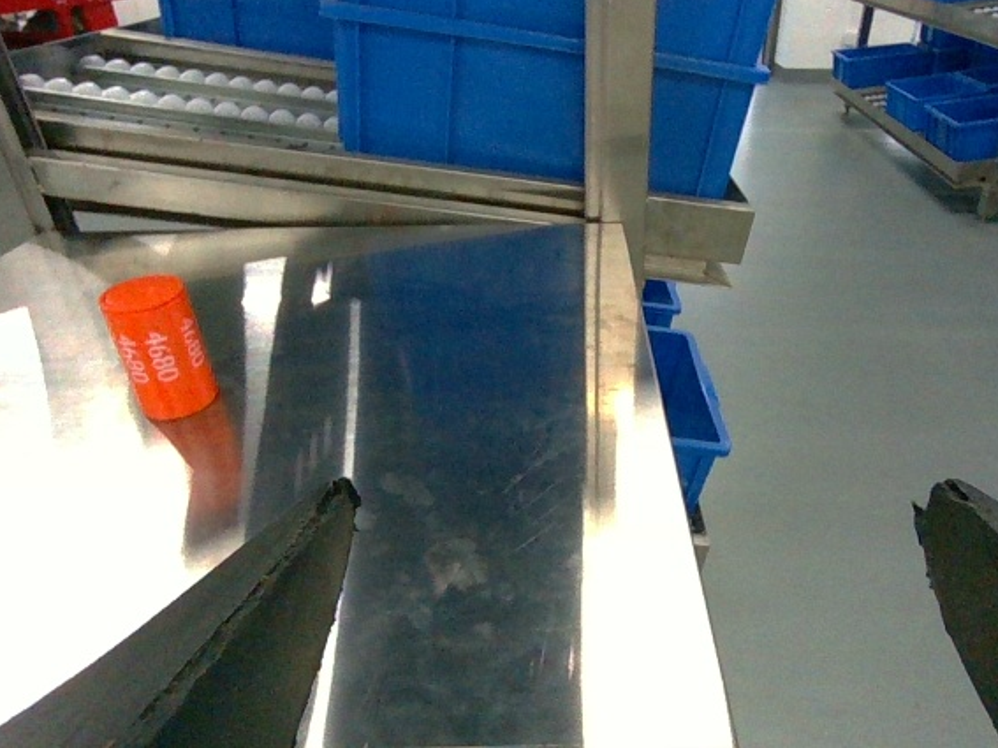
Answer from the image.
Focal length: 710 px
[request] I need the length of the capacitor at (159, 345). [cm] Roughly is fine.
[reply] roughly 9 centimetres
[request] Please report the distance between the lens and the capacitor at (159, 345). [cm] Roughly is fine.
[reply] roughly 43 centimetres
